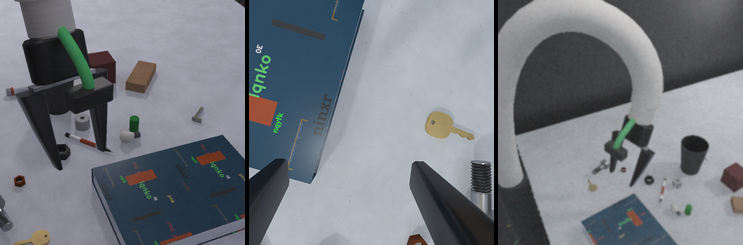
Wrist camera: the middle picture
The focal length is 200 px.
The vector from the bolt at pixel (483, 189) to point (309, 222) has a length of 6.1 in.
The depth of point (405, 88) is 7.6 in.
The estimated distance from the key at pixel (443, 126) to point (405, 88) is 2.0 in.
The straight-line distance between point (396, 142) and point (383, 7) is 5.0 in.
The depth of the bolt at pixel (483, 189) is 7.0 in.
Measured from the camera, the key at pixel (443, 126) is 7.6 in away.
